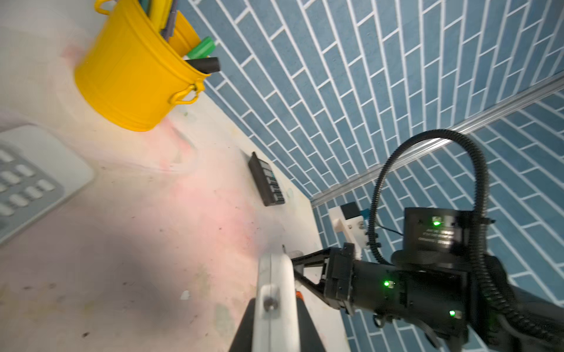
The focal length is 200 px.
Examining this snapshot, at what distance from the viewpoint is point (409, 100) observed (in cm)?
57.6

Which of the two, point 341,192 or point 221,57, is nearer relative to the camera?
point 221,57

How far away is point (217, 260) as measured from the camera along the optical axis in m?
0.286

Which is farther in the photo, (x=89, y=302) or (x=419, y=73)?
(x=419, y=73)

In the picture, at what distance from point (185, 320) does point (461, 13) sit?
2.411ft

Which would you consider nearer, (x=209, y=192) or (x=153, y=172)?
(x=153, y=172)

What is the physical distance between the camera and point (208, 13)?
386 millimetres

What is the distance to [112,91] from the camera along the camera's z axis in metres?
0.215

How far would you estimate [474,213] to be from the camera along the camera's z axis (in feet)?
0.673

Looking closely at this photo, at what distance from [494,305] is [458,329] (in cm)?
3.9

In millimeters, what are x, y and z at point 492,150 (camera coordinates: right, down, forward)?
(668, -120, 607)

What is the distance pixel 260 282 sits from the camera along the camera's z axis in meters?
0.080

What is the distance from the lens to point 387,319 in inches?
9.30

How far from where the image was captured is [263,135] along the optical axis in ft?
2.009

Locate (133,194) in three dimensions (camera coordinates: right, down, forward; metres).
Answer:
(-0.159, 0.001, 0.224)

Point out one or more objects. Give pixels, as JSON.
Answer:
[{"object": "remote control", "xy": [275, 275]}]

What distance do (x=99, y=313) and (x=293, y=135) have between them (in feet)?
1.864

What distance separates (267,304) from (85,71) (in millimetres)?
293
